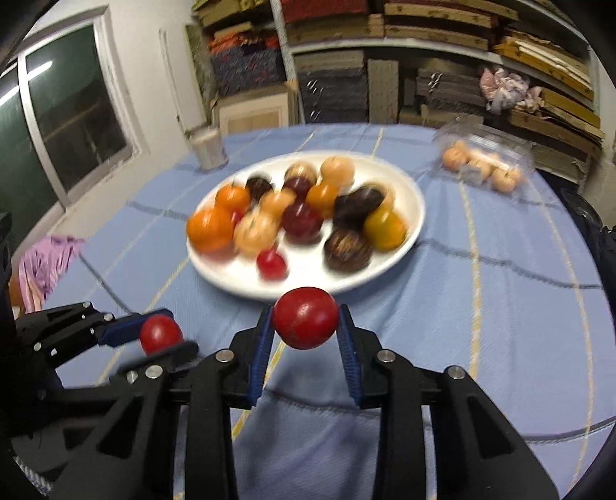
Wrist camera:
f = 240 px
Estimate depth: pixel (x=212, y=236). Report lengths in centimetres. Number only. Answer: 20.3
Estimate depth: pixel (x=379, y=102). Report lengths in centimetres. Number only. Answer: 105.3
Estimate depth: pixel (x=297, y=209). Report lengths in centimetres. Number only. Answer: 21.8
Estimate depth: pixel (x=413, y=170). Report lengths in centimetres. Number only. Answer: 33.3
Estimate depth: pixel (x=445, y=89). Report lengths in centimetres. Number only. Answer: 81.3
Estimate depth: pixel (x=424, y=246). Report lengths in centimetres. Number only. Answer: 21.5
